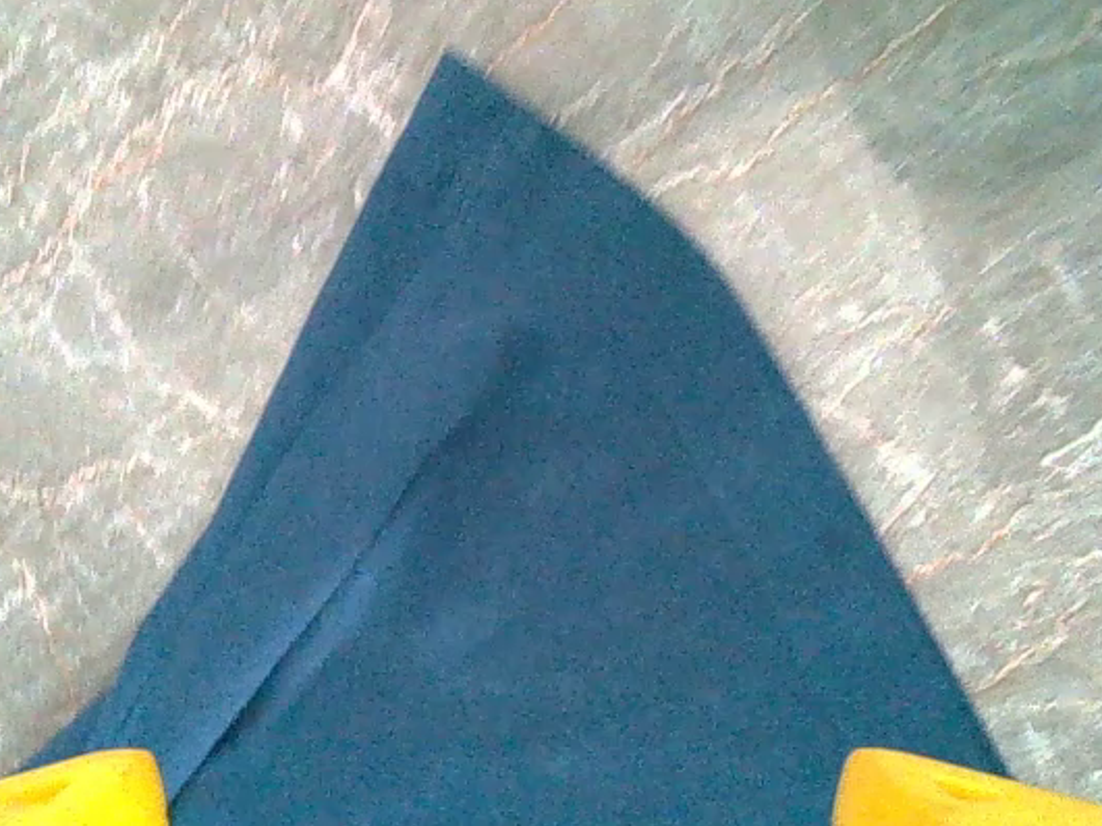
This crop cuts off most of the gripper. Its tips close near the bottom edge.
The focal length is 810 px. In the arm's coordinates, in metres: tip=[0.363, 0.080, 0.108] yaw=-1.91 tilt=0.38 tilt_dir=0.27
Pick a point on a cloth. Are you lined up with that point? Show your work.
Cloth: at (551, 573)
Going straight down, the gripper lands at: (588, 584)
Offset right in the picture ≈ -0.008 m
Offset up in the picture ≈ 0.002 m
Picture right, in the arm's axes = (cos(yaw), sin(yaw)) = (cos(-1.91), sin(-1.91)) = (-0.333, -0.943)
Picture up, in the arm's axes = (-sin(yaw), cos(yaw)) = (0.943, -0.333)
Move = offset right * picture right + offset up * picture up = -0.008 * (-0.333, -0.943) + 0.002 * (0.943, -0.333) = (0.005, 0.007) m
Goal = tip + move = (0.363, 0.080) + (0.005, 0.007) = (0.368, 0.087) m
Distance to move = sqrt(0.005^2 + 0.007^2) = 0.009 m
Lined up (within 0.02 m)? 0.009 < 0.02, so yes
